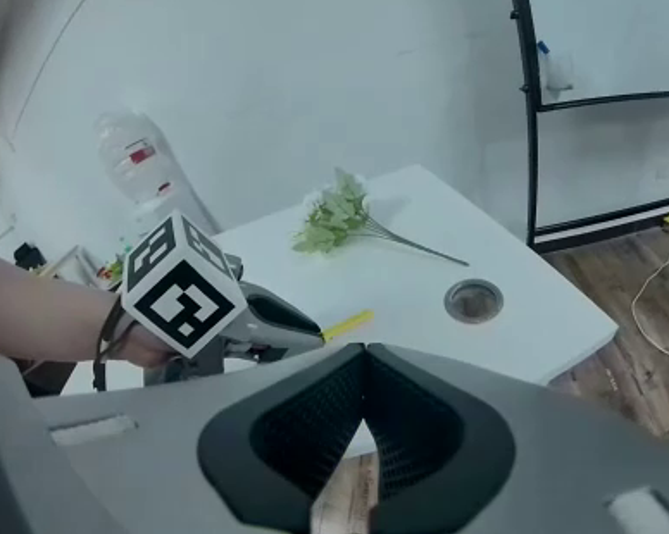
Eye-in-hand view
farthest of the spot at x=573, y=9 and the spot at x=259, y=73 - the spot at x=259, y=73
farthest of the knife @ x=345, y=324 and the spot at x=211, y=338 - the knife @ x=345, y=324
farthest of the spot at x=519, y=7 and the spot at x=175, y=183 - the spot at x=175, y=183
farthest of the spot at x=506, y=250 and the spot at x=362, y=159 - the spot at x=362, y=159
